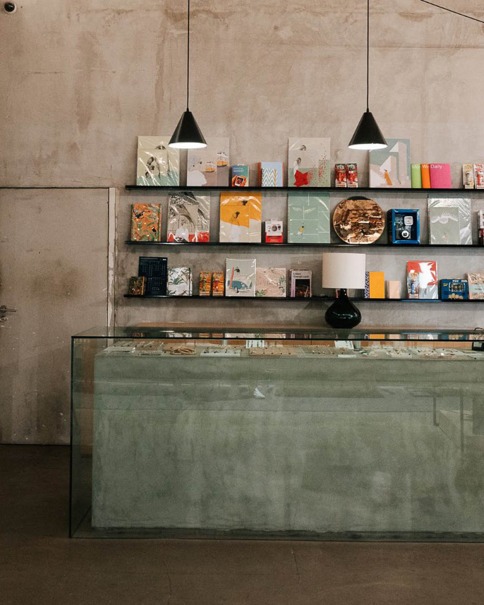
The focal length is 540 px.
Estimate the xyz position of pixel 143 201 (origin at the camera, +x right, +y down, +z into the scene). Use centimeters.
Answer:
(-91, -93, 500)

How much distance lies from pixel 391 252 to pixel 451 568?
114 inches

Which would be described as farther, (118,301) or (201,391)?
(118,301)

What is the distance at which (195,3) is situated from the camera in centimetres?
495

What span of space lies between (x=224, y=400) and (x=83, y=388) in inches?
31.4

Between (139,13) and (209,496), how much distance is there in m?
4.26

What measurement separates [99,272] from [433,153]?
325 centimetres

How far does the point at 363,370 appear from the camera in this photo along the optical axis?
119 inches

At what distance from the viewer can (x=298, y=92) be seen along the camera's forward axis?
4.95 meters

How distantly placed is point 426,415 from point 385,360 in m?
0.39

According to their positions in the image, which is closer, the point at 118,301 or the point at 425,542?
the point at 425,542

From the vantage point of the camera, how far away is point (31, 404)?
199 inches

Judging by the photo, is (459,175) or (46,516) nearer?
(46,516)

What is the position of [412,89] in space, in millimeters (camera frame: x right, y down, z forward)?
(1557, -1936, 4941)

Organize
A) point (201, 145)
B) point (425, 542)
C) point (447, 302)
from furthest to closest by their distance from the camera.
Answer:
point (447, 302)
point (201, 145)
point (425, 542)

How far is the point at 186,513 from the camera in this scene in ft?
10.0

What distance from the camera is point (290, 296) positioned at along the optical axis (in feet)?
16.2

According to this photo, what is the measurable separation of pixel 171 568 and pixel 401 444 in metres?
1.40

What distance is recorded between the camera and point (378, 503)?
304 cm

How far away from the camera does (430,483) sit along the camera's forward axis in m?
3.03

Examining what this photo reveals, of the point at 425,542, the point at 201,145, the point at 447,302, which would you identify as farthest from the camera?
the point at 447,302

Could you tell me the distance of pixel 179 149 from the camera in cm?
492

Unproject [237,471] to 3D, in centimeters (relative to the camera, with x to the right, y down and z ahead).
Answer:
(-3, 94, 304)
